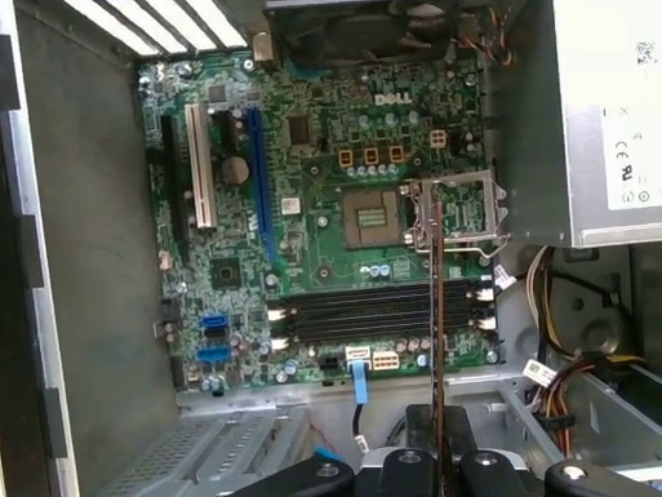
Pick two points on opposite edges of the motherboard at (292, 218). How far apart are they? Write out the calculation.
Actual span ≈ 24.9 cm
Edge pixels: (157, 228), (500, 204)
Span in pixels = √((500 − 157)² + (228 − 204)²) = 344 px
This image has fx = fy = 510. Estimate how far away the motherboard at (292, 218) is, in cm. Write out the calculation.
Depth = focal length × actual span ÷ span in pixels = 510 × 24.9 ÷ 344 = 36.9 cm
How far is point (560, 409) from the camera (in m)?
0.37
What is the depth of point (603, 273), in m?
0.39
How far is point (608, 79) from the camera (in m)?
0.23
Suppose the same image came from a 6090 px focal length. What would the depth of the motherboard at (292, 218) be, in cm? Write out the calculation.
Depth = focal length × actual span ÷ span in pixels = 6090 × 24.9 ÷ 344 = 440.8 cm
